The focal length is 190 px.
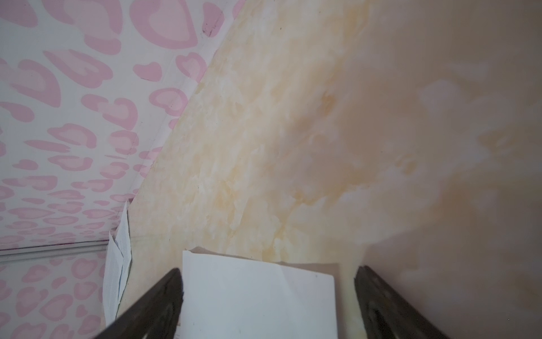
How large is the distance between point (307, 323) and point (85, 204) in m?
0.674

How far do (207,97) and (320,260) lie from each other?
226mm

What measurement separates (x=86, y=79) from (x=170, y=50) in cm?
12.7

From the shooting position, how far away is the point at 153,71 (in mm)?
285

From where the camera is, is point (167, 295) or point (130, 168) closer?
point (167, 295)

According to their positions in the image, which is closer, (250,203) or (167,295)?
(167,295)

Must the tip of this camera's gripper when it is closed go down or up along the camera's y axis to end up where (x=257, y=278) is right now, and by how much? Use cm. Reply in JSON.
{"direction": "down", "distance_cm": 3.0}

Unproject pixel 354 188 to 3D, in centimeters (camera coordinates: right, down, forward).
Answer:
(4.8, 0.9, 10.7)

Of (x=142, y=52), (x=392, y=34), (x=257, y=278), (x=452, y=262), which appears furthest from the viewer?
(x=142, y=52)

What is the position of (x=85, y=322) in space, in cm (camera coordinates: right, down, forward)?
(-65.5, 50.7, 67.0)

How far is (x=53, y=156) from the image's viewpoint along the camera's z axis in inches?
14.41

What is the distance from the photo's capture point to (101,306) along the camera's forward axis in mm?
713

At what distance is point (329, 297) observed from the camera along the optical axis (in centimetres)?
11.0

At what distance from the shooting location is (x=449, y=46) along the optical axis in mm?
85

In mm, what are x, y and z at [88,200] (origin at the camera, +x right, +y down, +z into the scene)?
(-494, 77, 516)

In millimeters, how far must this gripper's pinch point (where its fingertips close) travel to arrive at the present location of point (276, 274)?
49

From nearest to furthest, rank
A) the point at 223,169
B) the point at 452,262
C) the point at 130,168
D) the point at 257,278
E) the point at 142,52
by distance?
the point at 452,262 < the point at 257,278 < the point at 223,169 < the point at 142,52 < the point at 130,168

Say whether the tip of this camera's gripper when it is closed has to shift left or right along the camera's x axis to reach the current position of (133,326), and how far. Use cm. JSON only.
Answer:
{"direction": "left", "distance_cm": 4.3}

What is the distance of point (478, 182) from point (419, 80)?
0.161ft

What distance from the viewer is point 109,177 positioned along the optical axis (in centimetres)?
45.9

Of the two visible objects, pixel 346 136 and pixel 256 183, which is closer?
pixel 346 136

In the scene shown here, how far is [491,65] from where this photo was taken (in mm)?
75

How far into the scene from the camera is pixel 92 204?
535mm

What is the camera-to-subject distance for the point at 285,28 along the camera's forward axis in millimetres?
162

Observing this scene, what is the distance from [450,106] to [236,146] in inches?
6.18

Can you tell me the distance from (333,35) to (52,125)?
1.459ft

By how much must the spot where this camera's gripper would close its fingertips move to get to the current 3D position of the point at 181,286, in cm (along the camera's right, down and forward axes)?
(-4.2, 0.4, 0.0)
